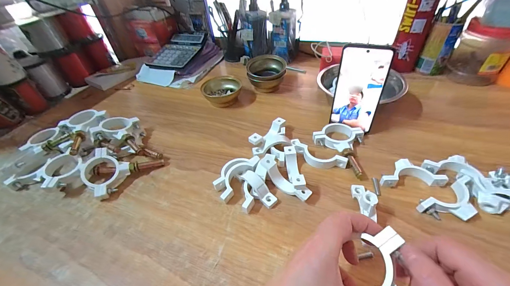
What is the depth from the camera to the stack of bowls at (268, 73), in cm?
58.0
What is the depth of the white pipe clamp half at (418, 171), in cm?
34.8
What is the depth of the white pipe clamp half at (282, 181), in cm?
35.0
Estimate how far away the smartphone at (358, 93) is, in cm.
39.0
